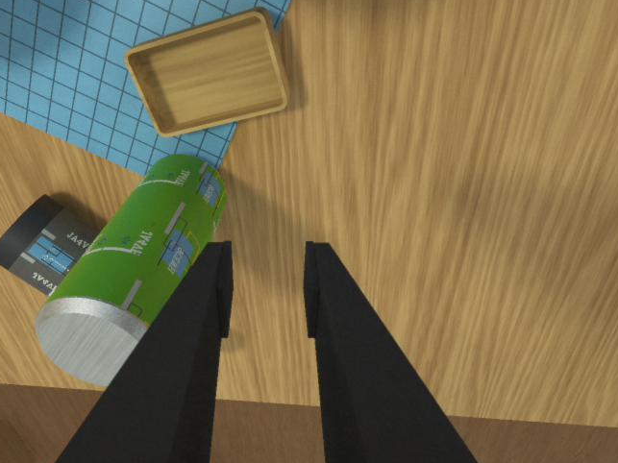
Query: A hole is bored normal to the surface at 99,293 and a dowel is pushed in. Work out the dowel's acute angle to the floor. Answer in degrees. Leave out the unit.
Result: 0
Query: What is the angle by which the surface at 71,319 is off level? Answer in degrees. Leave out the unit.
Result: 0
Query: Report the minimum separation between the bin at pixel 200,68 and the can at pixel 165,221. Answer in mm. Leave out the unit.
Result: 16
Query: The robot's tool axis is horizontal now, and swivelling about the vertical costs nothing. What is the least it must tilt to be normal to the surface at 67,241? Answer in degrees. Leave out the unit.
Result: 20
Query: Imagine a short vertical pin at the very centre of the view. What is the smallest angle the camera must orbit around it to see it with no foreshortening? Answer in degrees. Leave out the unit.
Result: 54
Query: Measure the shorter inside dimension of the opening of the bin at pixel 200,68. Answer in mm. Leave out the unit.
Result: 45
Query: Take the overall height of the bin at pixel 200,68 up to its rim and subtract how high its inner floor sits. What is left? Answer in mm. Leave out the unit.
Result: 15
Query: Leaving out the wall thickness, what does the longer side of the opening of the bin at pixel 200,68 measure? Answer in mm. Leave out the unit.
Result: 73
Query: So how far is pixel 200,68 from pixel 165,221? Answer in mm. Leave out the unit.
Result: 89
